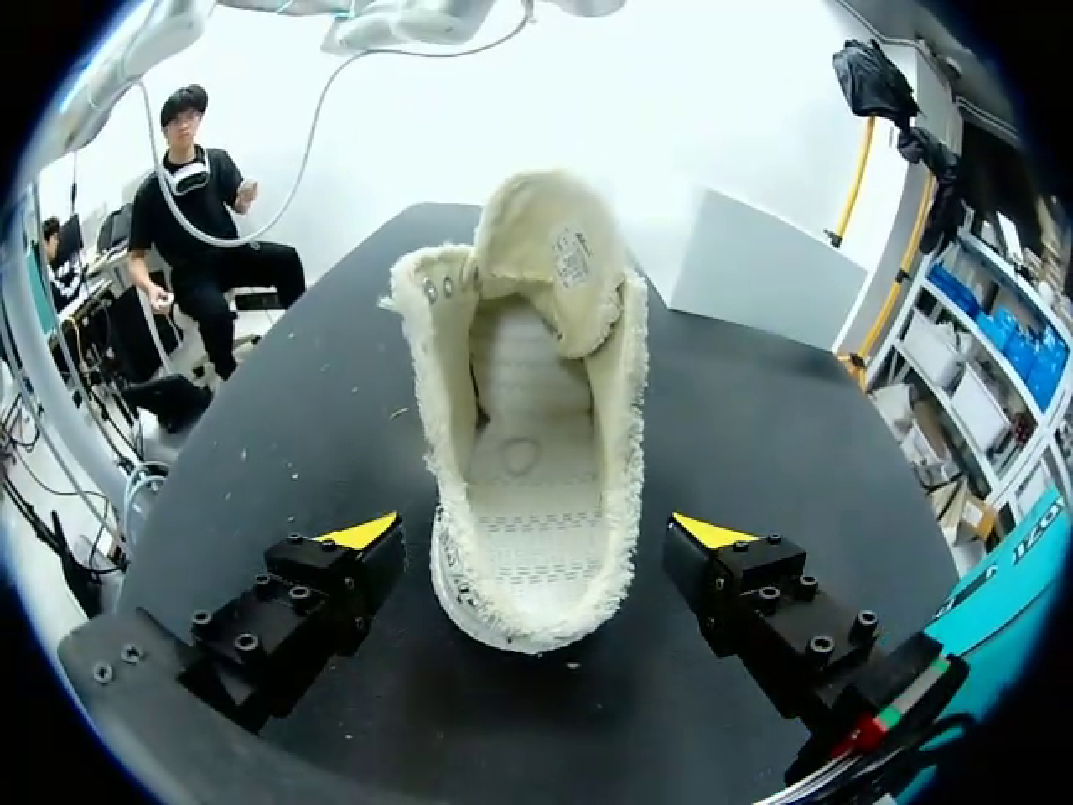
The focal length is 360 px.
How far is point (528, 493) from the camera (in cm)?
15.9
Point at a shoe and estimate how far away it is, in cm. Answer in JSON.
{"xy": [535, 405], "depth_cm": 20.3}
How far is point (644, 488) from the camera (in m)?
0.181
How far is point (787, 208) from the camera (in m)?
1.228
